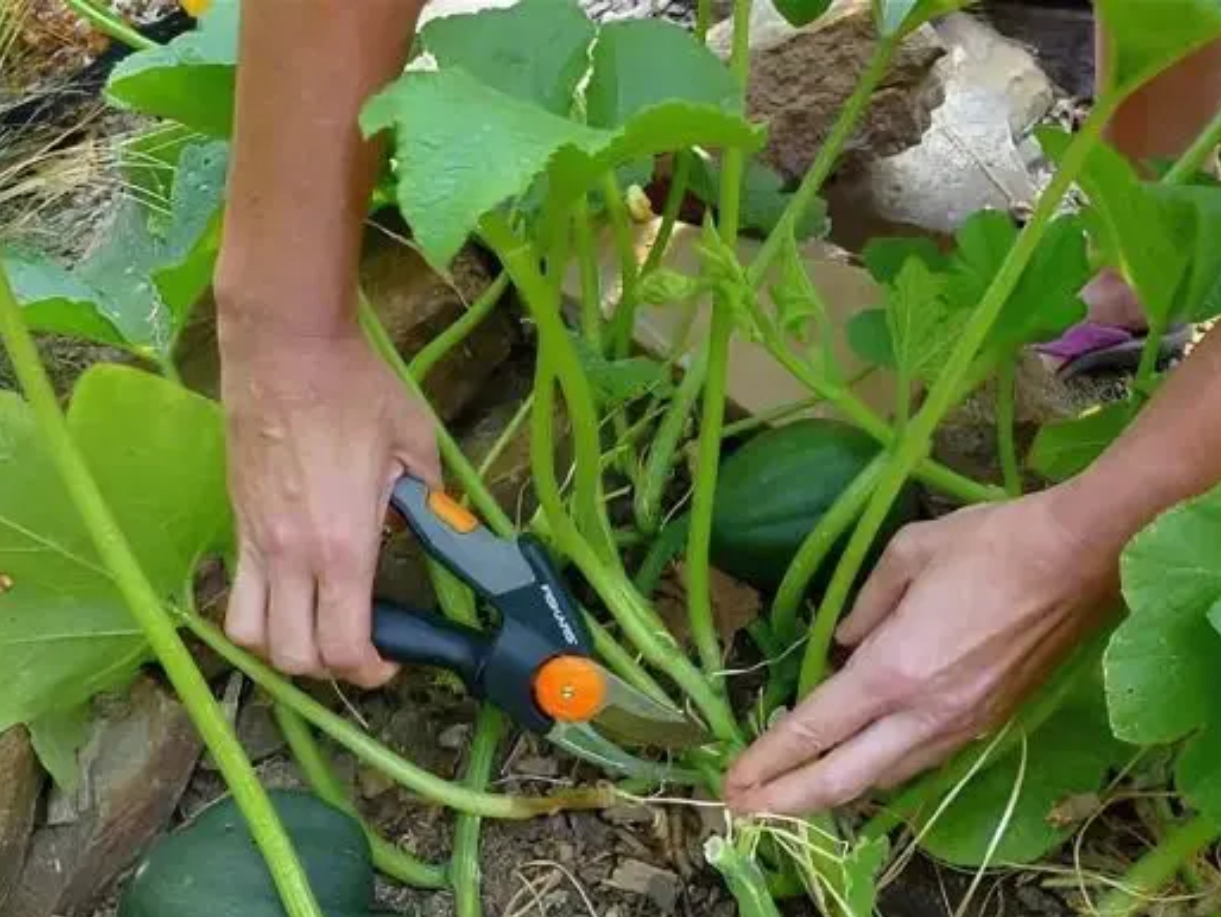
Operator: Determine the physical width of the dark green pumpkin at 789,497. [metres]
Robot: 0.11
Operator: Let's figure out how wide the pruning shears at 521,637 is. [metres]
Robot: 0.07
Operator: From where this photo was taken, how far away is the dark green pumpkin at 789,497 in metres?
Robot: 1.57
